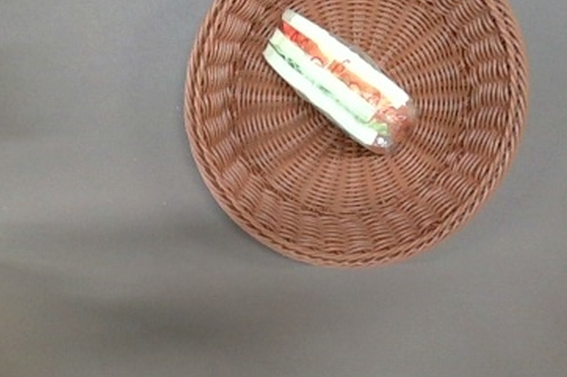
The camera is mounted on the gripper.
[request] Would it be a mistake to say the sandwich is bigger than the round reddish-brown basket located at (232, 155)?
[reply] yes
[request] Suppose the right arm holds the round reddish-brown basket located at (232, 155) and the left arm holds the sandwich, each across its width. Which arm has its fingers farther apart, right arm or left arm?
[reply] right arm
